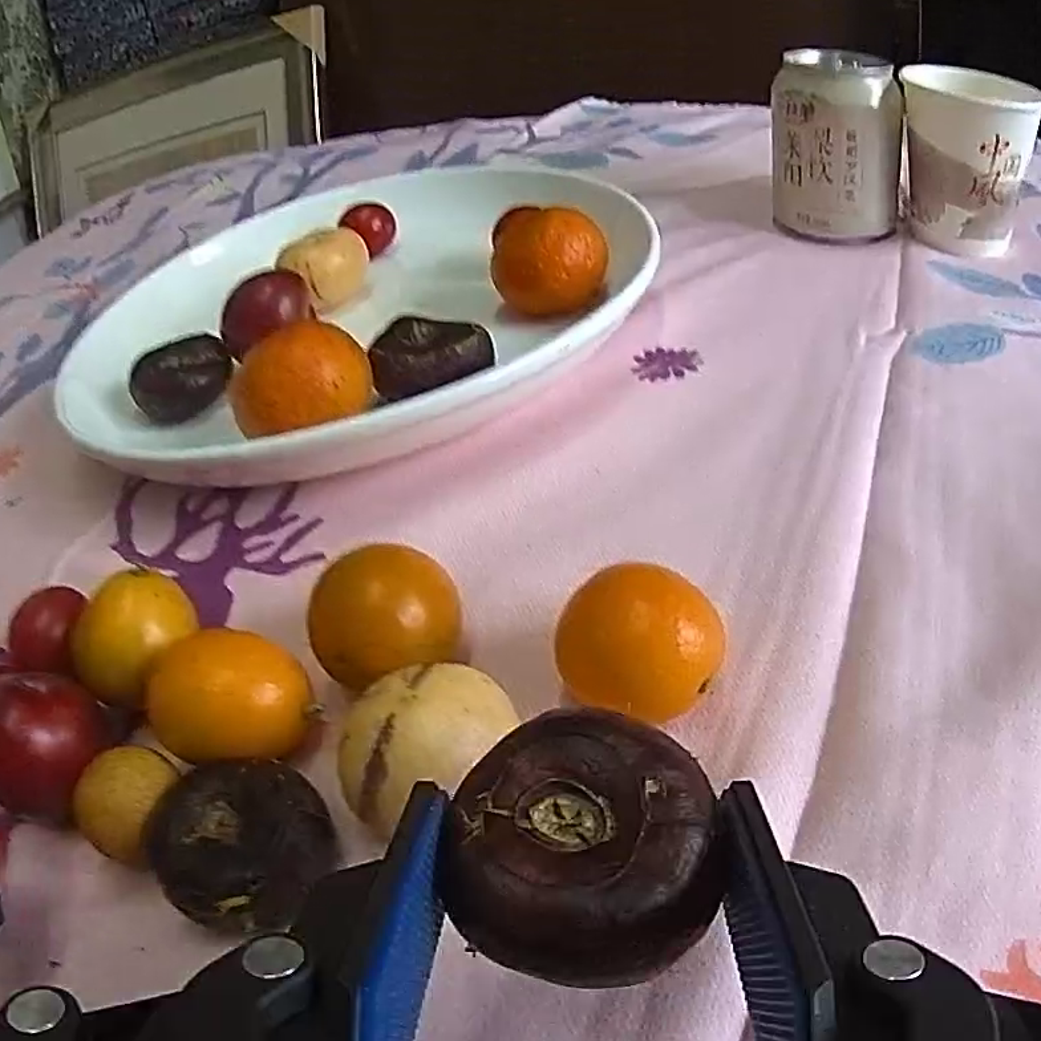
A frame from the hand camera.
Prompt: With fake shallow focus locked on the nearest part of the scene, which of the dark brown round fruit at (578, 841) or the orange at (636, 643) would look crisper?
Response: the dark brown round fruit

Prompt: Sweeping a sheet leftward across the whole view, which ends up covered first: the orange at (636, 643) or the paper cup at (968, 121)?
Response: the paper cup

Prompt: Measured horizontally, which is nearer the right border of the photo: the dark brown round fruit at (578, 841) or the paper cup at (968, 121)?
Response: the paper cup

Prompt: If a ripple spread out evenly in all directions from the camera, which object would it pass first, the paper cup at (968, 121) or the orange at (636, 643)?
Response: the orange

